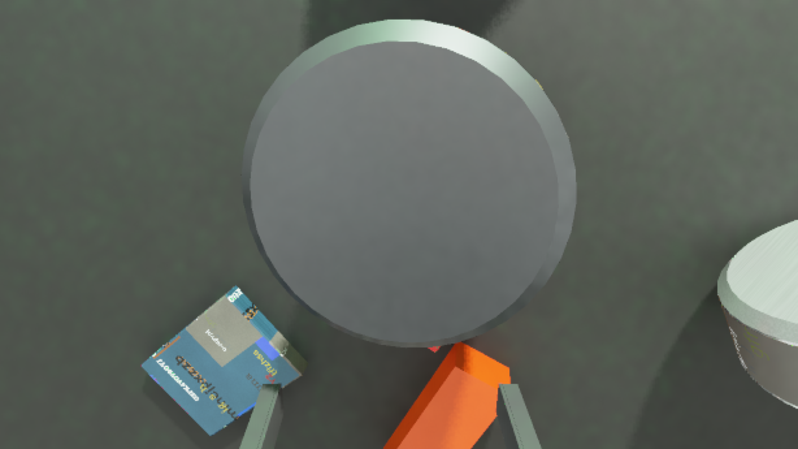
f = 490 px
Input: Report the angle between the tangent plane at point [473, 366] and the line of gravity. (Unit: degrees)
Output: about 0°
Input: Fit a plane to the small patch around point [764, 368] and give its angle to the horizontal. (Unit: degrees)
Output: about 73°
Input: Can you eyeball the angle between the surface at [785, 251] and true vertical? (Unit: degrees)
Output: about 0°
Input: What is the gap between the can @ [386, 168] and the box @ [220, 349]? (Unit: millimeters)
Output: about 92 mm
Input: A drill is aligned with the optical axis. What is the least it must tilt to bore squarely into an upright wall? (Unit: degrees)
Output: about 69°
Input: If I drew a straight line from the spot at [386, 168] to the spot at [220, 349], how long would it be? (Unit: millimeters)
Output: about 188 mm
